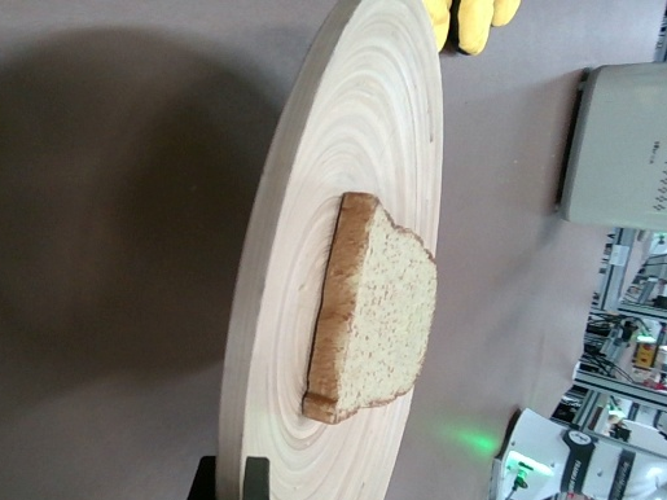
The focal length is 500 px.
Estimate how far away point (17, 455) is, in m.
0.227
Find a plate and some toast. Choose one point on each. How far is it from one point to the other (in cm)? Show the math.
Plate: at (365, 181), depth: about 25.2 cm
Toast: at (376, 323), depth: about 26.5 cm
Gap in the image plane: about 7.2 cm
Depth gap = 26.5 - 25.2 = 1.3 cm
Total distance = sqrt(gap in the image plane^2 + depth gap^2) = sqrt(7.2^2 + 1.3^2) = 7.3 cm
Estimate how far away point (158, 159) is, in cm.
24.7
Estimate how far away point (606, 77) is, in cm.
76.1
